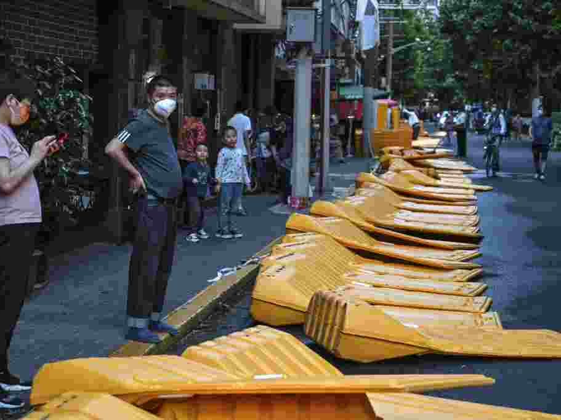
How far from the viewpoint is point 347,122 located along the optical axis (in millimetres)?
42956

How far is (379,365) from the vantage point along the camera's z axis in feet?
24.7

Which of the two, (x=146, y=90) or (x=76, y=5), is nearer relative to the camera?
(x=146, y=90)

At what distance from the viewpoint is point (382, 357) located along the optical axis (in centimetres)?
753

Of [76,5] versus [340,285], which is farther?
[76,5]

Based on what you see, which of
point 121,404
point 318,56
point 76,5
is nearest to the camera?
point 121,404

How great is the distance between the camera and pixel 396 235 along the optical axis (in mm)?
13267

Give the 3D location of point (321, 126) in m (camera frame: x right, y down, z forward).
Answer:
(0.80, -1.65, 21.45)

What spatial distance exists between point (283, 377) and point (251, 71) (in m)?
21.7

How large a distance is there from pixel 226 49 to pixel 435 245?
9.63m

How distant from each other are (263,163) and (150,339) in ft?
49.0

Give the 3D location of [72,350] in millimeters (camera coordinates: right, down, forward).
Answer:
(-1460, 989, 7605)

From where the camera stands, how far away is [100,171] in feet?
43.8

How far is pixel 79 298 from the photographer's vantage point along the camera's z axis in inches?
384

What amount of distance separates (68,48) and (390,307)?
586cm

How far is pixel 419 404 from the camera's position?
582cm

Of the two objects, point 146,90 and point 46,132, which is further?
point 46,132

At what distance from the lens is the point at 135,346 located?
781 cm

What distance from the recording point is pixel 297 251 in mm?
10288

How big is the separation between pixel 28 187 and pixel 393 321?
8.95ft

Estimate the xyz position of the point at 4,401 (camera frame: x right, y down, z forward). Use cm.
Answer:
(-157, 109, 616)

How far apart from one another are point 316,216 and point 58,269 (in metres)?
3.36

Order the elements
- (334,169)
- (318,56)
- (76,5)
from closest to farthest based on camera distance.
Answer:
1. (76,5)
2. (318,56)
3. (334,169)
